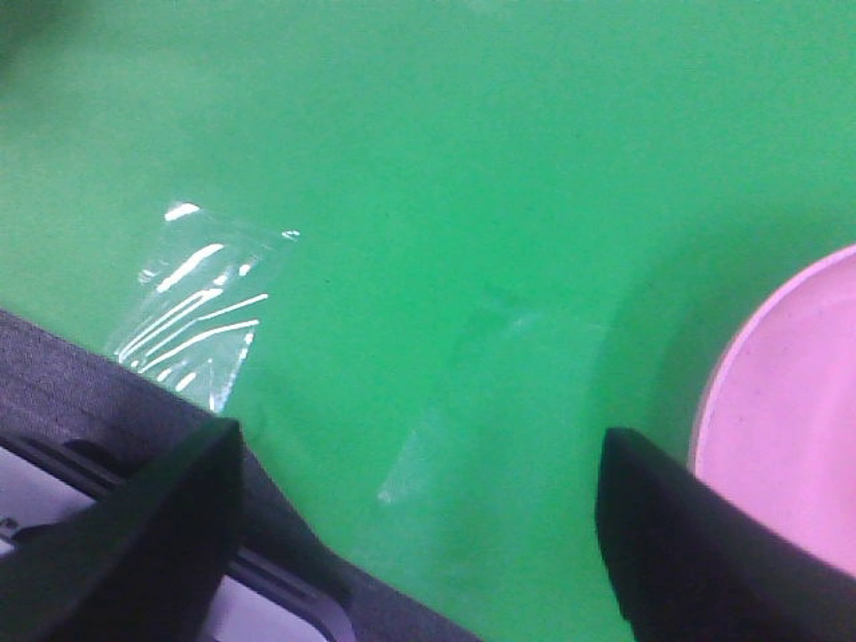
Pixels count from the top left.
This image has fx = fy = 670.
### What is the distance between the camera and the pink plate at column 788, row 416?
0.277 meters

### So is the pink plate at column 788, row 416 left of the fingers, or right of them?
right

